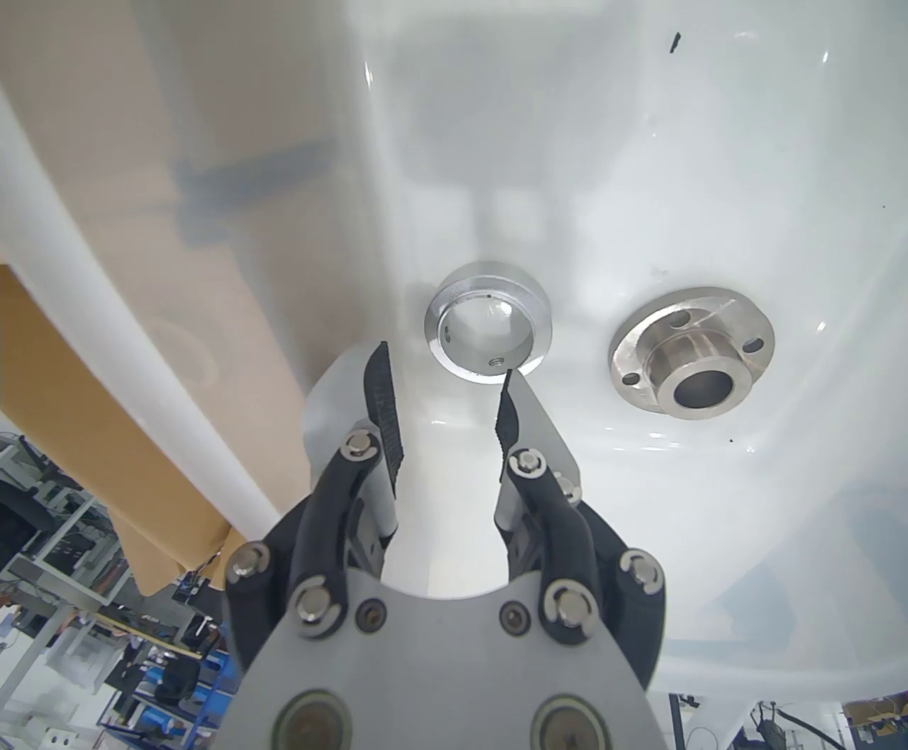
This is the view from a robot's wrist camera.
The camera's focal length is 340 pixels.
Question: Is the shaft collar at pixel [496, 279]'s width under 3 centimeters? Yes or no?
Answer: no

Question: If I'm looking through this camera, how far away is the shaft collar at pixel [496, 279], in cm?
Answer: Approximately 12.4 centimeters.

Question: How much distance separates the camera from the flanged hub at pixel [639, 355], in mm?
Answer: 129 millimeters from the camera.

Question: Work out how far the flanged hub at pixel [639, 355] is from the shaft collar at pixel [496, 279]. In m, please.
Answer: roughly 0.062 meters

